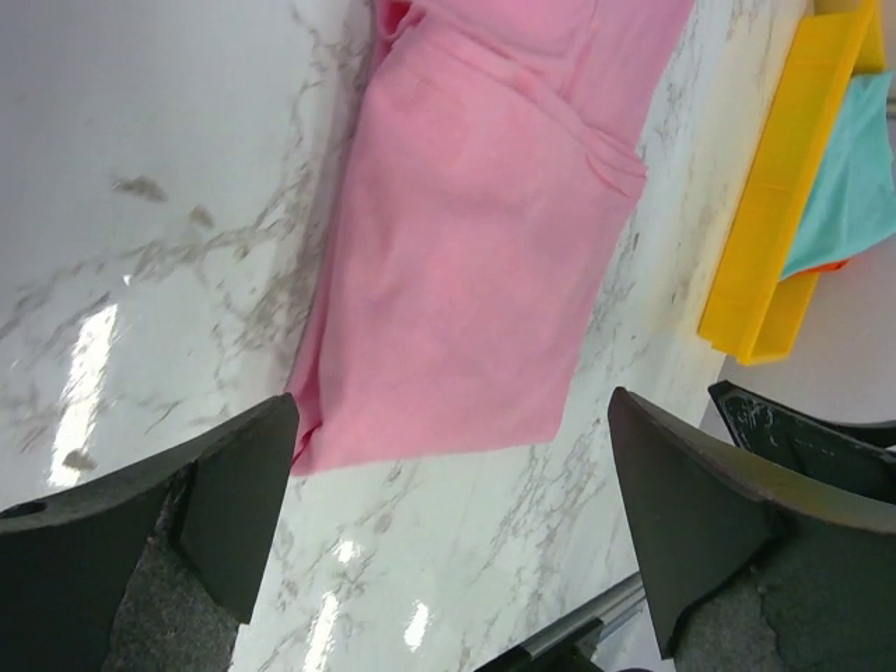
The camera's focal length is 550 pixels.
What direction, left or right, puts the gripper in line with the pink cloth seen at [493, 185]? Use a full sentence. The pink cloth seen at [493, 185] is positioned to the gripper's right.
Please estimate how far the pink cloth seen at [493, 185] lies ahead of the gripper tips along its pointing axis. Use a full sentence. The remaining forward travel before the fingers are even with the pink cloth seen at [493, 185] is 5.4 inches.
